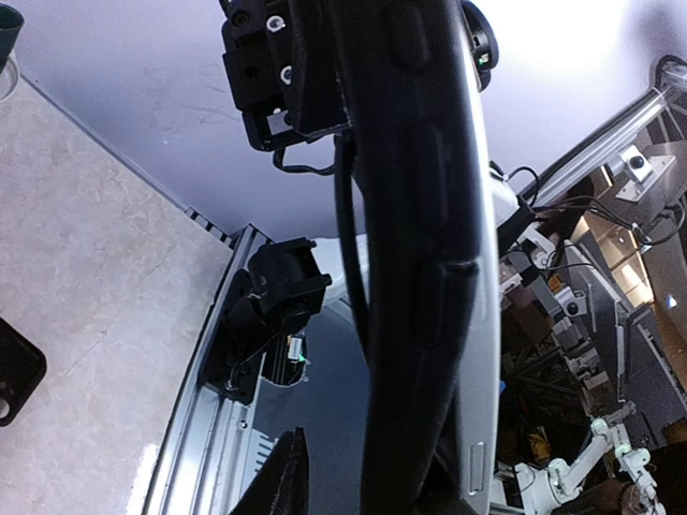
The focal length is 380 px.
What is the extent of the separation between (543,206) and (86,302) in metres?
0.651

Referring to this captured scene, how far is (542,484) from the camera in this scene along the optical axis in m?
0.680

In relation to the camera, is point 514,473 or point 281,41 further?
point 514,473

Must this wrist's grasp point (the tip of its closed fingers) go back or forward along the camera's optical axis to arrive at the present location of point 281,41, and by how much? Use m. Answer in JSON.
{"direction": "forward", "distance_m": 0.026}

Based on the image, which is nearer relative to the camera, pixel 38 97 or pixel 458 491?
pixel 458 491

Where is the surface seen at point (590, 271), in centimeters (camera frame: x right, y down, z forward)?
(44.1, 2.5, 58.1)

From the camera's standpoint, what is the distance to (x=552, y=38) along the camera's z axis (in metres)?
0.432

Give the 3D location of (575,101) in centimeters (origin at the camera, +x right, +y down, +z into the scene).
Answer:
(36.4, -24.7, 48.5)

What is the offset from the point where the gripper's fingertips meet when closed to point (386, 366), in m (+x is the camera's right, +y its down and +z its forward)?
(0.005, -0.035, -0.042)

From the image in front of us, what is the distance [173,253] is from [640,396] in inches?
133.09

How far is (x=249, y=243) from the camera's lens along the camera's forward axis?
0.597 meters

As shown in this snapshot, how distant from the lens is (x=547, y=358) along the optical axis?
2.909 m

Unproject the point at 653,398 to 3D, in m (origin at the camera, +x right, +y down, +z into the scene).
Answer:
(2.460, 1.120, 2.174)

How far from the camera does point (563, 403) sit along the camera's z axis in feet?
8.595

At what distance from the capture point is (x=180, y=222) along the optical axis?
1.653ft

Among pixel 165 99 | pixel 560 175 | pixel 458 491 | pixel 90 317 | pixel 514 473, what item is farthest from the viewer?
pixel 514 473

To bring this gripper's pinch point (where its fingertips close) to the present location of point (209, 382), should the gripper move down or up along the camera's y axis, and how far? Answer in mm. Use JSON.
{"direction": "down", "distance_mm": 84}

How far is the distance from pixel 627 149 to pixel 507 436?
2.278 metres

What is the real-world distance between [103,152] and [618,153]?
80.5 cm

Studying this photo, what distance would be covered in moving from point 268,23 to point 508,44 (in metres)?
0.472

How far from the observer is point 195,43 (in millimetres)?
451

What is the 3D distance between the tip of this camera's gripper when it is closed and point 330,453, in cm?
40.6

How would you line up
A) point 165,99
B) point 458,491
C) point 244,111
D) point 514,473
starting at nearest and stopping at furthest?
point 458,491 < point 244,111 < point 165,99 < point 514,473

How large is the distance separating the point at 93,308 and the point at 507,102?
599mm

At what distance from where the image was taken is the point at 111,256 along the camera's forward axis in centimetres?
37.8

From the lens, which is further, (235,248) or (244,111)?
(235,248)

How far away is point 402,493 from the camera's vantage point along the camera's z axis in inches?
2.43
